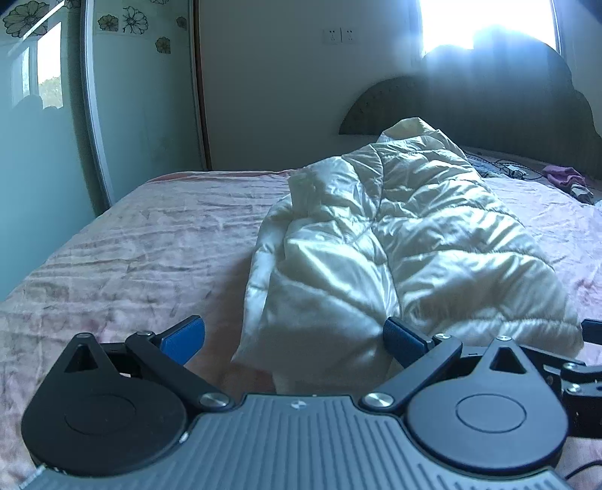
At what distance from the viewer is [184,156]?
1.26m

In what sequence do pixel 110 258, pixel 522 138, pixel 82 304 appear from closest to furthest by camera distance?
pixel 82 304
pixel 110 258
pixel 522 138

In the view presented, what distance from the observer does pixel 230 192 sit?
51.9 cm

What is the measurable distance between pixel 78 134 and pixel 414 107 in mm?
1421

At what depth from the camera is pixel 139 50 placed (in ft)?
2.42

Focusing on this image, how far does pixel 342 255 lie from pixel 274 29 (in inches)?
57.25

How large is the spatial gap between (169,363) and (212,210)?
0.40m

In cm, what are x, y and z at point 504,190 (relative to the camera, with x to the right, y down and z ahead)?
(53.2, -16.0, 57.5)

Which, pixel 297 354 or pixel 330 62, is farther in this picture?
pixel 330 62

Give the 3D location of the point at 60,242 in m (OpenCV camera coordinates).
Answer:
(-0.679, -0.030, 0.583)

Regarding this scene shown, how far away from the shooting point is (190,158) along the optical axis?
1315 mm

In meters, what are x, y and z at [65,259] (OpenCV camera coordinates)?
(-0.348, 0.010, 0.311)

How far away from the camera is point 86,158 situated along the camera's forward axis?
2.136ft

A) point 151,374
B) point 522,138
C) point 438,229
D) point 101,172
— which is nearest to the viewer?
point 151,374

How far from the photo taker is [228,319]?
237 millimetres

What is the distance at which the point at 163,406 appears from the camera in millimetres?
54

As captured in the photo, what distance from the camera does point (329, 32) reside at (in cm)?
106.6

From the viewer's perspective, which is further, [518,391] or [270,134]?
[270,134]

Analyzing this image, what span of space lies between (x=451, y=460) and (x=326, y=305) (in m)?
0.10

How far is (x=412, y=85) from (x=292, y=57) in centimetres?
61.0

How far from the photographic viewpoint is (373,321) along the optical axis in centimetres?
13.5

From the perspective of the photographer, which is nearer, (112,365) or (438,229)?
(112,365)

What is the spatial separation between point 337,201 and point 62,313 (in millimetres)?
308
